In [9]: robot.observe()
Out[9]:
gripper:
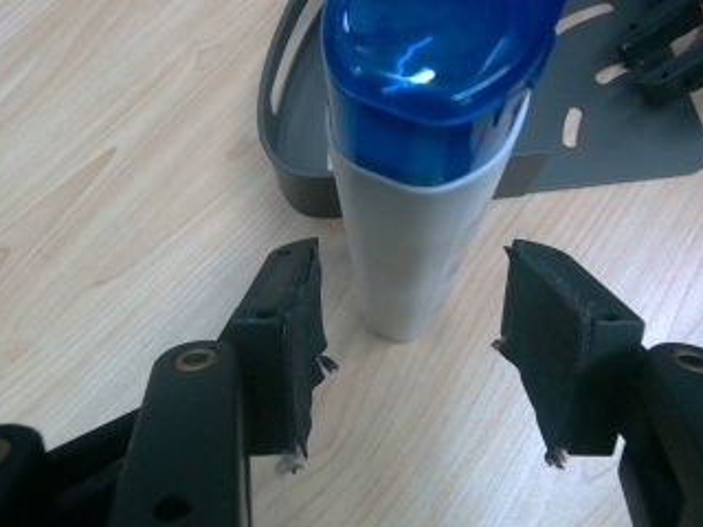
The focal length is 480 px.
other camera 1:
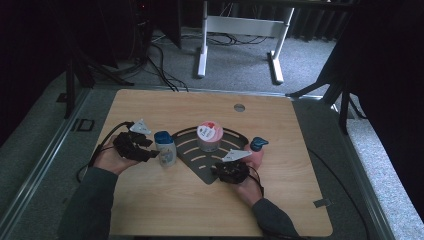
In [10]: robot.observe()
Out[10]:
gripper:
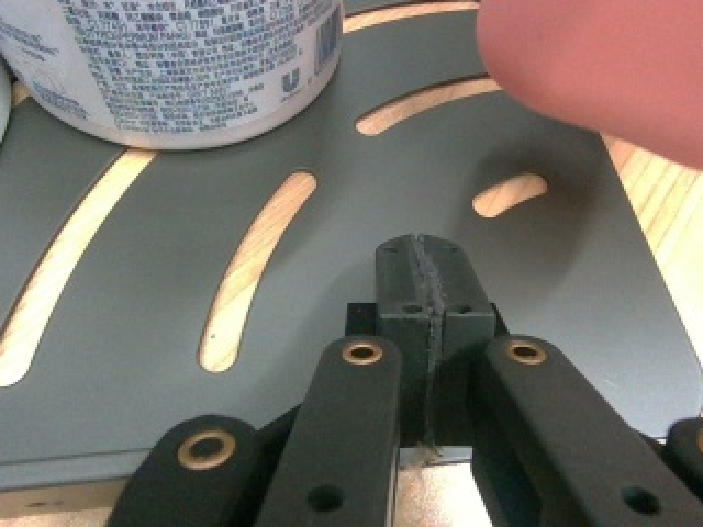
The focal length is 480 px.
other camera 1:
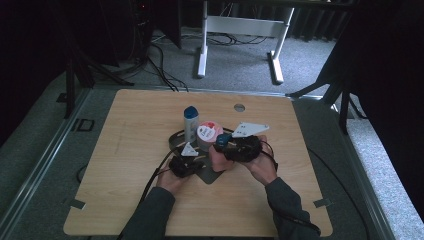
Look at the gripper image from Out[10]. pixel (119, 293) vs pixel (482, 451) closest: pixel (482, 451)
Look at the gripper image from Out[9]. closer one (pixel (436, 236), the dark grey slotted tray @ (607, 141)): pixel (436, 236)
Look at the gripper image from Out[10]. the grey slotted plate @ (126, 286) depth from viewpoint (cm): 11
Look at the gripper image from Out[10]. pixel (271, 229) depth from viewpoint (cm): 12
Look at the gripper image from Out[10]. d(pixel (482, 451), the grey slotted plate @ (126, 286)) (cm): 8
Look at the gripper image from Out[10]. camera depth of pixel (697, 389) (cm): 11
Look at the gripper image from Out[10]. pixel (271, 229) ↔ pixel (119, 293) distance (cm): 4
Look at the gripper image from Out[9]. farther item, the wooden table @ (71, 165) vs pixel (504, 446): wooden table @ (71, 165)
